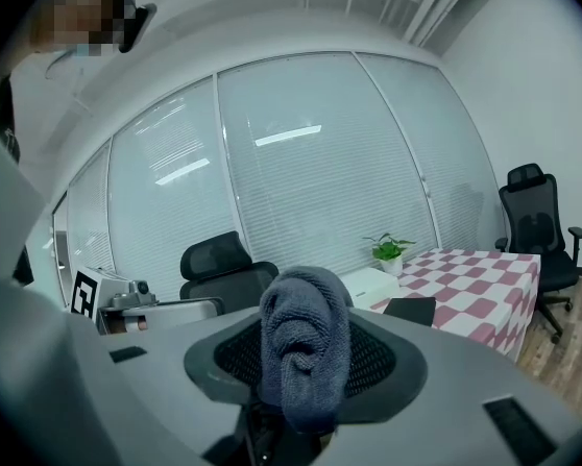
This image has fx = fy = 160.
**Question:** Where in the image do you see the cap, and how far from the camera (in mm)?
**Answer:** This photo doesn't show any cap.

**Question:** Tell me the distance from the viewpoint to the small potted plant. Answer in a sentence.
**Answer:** It's roughly 645 mm from the lens.

